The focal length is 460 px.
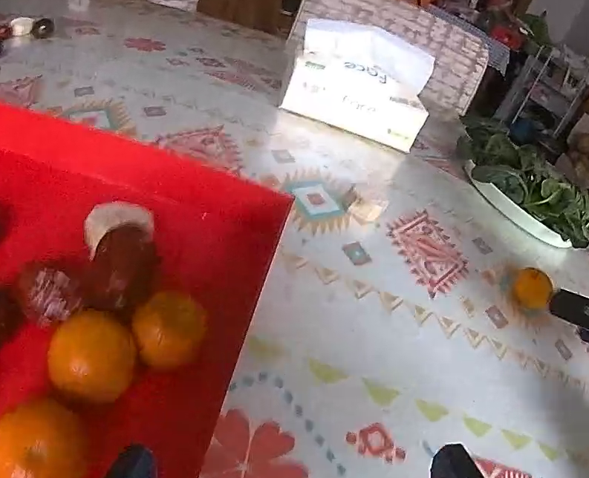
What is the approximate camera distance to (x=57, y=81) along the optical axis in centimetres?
34.9

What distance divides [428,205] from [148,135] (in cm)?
23.2

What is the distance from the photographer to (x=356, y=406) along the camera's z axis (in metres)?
0.20

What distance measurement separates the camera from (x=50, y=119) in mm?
239

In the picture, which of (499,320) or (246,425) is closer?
(246,425)

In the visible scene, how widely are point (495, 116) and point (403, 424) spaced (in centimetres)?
387.1

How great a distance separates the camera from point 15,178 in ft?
0.77

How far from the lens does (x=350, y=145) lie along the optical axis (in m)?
0.41

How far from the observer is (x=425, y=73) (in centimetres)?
42.3

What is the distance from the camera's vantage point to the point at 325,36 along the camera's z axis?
40.5 centimetres

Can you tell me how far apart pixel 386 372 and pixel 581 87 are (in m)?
3.90

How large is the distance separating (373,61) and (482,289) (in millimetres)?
243

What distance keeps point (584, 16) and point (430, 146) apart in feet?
14.51

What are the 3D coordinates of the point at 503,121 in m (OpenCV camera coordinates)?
(1.706, -1.044, 3.458)

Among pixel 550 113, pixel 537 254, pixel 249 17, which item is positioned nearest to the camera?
pixel 537 254

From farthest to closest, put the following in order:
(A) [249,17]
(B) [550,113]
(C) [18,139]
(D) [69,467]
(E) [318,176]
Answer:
1. (B) [550,113]
2. (A) [249,17]
3. (E) [318,176]
4. (C) [18,139]
5. (D) [69,467]

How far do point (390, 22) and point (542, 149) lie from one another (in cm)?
303.8

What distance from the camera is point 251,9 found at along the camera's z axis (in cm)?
81.7

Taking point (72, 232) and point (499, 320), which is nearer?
point (72, 232)

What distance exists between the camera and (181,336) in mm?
163

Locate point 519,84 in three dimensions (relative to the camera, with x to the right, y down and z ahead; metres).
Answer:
(1.838, -1.373, 3.353)

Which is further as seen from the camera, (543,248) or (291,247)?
(543,248)

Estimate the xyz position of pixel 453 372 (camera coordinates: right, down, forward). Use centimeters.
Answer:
(9.0, 7.3, 23.7)
